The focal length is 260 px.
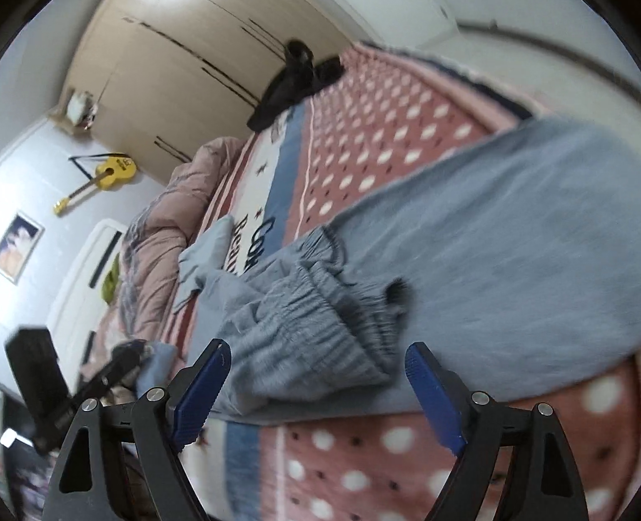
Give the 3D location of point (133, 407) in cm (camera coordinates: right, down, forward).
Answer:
(-6.1, 4.7, 5.7)

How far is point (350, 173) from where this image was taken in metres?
0.312

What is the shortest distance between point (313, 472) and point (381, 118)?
1.402ft

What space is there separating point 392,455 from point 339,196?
0.881 ft

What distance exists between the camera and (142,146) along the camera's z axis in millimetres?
1820

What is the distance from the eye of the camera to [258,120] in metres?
1.005

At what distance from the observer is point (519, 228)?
0.123 meters

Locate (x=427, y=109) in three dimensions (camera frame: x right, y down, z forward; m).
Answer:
(0.134, -0.191, 0.262)

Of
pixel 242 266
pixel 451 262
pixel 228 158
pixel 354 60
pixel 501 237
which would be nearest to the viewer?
pixel 501 237

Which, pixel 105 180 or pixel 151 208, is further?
pixel 105 180

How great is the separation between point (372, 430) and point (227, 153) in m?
1.205

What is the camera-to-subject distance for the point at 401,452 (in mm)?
116

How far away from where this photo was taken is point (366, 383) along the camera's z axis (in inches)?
5.45

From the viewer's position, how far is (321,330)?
0.447ft

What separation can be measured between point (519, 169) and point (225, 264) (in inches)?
19.33

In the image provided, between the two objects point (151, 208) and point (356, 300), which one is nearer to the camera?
point (356, 300)

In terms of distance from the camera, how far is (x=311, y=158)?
0.441 metres

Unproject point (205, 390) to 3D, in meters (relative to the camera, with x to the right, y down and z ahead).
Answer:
(-0.043, 0.049, 0.081)

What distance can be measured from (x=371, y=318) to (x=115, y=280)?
1511mm

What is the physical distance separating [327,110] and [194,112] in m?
1.757

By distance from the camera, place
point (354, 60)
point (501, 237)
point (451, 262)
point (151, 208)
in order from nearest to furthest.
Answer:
point (501, 237) → point (451, 262) → point (354, 60) → point (151, 208)

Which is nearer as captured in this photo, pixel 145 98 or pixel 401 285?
pixel 401 285

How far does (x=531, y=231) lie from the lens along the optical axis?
0.378ft
